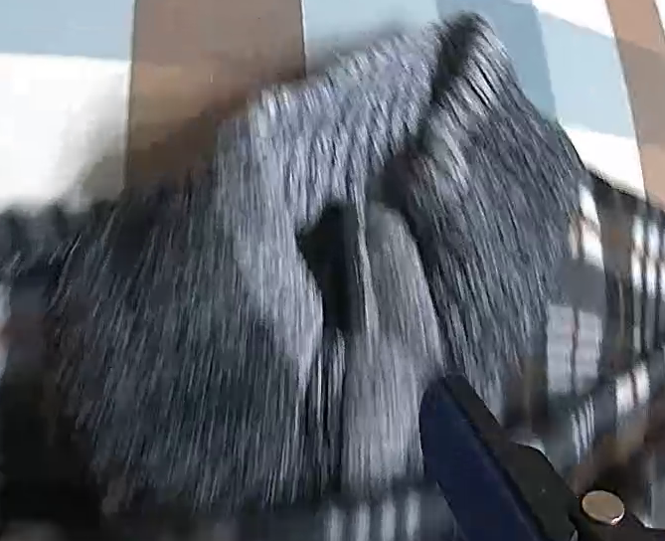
From the look of it, point (664, 245) is 29.5 cm from the camera.
Measured from the camera, the closer of point (139, 370) and point (539, 316) is point (139, 370).
Of point (116, 2) and point (535, 188), the camera is closer to point (116, 2).
From the camera's viewpoint, the farther of point (477, 215) and point (179, 390) is point (477, 215).
